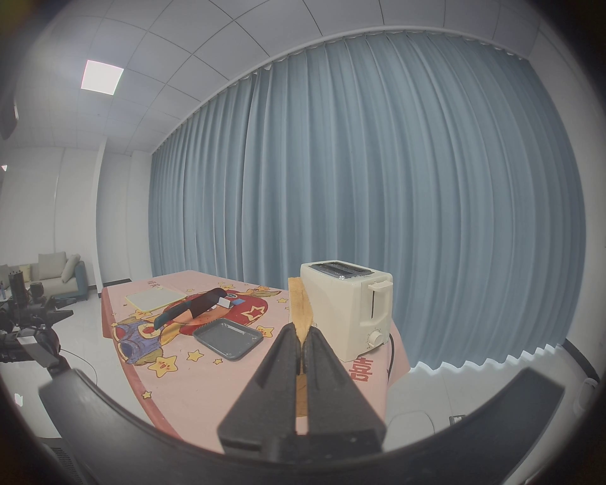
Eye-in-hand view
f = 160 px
Is the toaster near (348, 304) further away from the camera than the spot at pixel (418, 254)? True or false?
Answer:
false
What distance separates the spot at pixel (300, 168) from the camera? In inches, please. Number only.
Answer:
45.1
Camera distance of the spot at pixel (421, 363)? In inches, please. Number only.
Answer:
34.4
What's the distance to the spot at pixel (249, 273) from the camera position? In inches, please. Number only.
Answer:
53.9
Find the depth of the spot at pixel (360, 224). In inches, please. Number only.
Answer:
39.4
Give me the depth of the spot at pixel (324, 209). In inches, please. Number only.
Answer:
43.2
Estimate depth: the spot at pixel (428, 315). In inches, please. Number only.
Answer:
33.4
